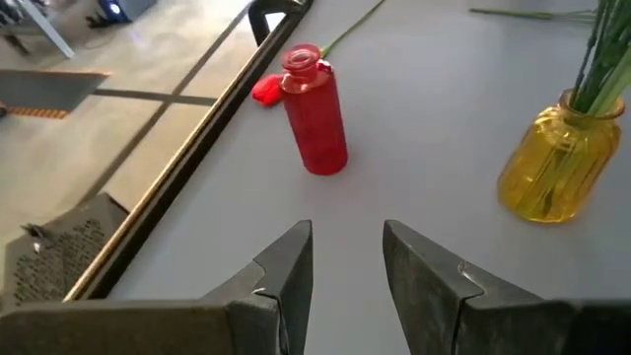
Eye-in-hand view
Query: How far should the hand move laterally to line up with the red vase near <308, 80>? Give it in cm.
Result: 2.0 cm left
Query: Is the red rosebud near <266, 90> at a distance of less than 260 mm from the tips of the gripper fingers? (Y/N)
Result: N
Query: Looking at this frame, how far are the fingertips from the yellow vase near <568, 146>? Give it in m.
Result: roughly 0.209 m
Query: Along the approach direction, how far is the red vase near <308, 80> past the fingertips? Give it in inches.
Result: roughly 7.4 in
